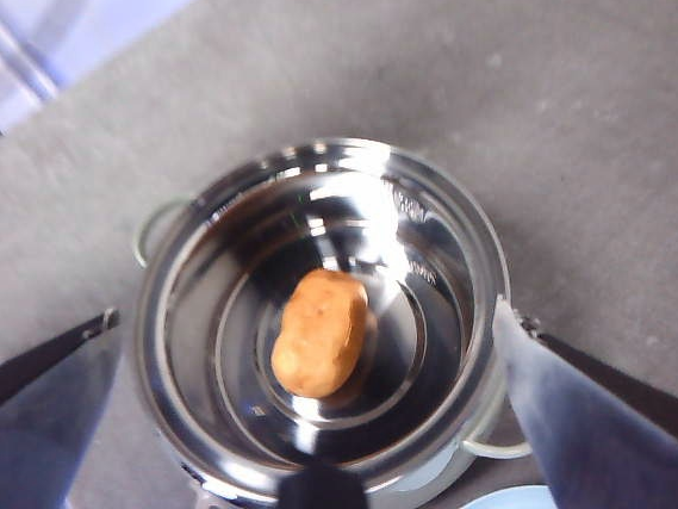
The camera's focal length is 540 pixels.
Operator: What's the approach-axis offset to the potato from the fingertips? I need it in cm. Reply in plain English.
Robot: The axial distance from the jaws to the potato is 18.8 centimetres.
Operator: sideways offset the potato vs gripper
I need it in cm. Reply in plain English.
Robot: Taken left-right from the claw, the potato is located 0.6 centimetres to the right.
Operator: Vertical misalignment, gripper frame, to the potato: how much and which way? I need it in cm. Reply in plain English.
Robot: The tool-frame vertical offset from the gripper line to the potato comes out to 12.4 centimetres down.
